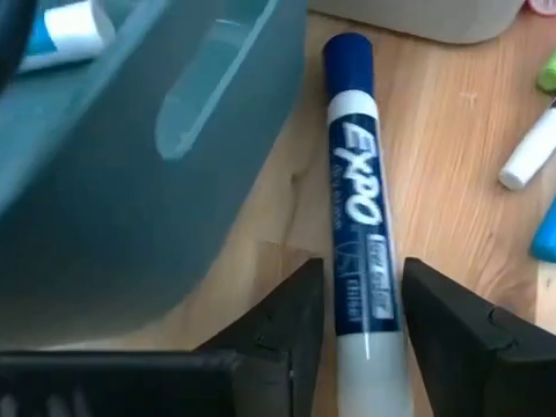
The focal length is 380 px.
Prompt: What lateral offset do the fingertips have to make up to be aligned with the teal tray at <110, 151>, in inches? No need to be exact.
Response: Left by 2 in.

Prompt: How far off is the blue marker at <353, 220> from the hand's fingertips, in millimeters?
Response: Around 19 mm.

